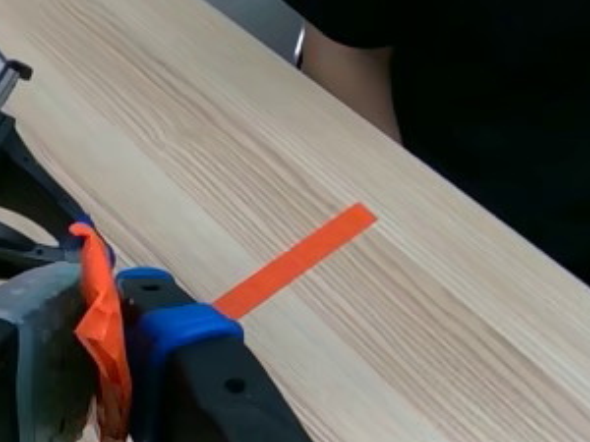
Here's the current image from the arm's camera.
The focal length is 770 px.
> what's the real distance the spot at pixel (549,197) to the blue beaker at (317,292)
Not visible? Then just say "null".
null
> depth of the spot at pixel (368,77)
0.701 meters
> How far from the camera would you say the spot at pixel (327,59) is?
0.701 meters
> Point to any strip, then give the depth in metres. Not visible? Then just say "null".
(299,260), 0.524 meters
